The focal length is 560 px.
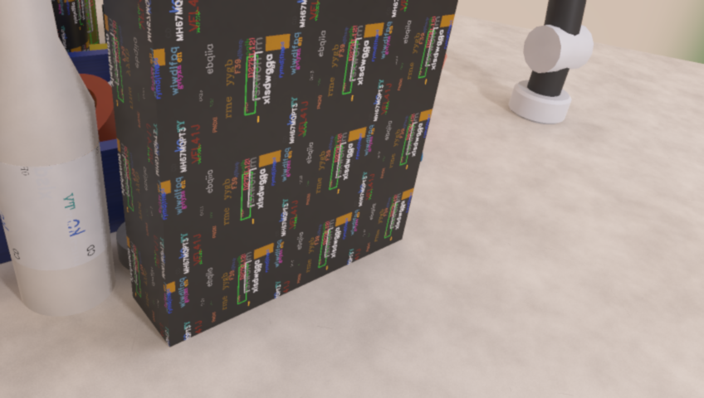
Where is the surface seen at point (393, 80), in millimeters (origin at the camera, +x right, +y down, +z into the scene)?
(28, -80, 378)

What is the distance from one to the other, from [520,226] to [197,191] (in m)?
0.338

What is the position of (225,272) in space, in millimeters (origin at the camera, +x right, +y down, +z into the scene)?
(-81, 47, 361)

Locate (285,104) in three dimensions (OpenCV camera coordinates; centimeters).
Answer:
(-3.9, -5.4, 32.4)

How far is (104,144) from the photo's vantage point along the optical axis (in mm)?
415

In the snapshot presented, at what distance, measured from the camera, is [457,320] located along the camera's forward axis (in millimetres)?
419

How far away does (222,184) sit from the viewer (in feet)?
1.056

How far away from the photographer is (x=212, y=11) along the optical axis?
265 mm

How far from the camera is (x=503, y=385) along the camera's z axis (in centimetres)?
37.4

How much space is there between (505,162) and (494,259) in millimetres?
194

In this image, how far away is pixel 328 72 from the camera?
0.334 m

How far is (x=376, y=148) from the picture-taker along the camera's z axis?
0.403 m

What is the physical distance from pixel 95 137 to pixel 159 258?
82 mm

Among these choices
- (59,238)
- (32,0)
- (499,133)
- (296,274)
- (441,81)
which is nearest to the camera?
(32,0)

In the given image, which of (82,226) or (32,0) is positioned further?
(82,226)

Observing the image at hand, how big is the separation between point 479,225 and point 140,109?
0.343 m

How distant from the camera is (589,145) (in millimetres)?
722

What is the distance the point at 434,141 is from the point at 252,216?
364mm

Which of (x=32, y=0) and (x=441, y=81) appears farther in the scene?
(x=441, y=81)

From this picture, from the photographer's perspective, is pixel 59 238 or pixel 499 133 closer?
pixel 59 238

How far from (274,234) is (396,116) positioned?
120 mm

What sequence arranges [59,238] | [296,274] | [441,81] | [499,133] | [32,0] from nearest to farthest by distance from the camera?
1. [32,0]
2. [59,238]
3. [296,274]
4. [499,133]
5. [441,81]

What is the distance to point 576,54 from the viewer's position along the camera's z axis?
718 millimetres
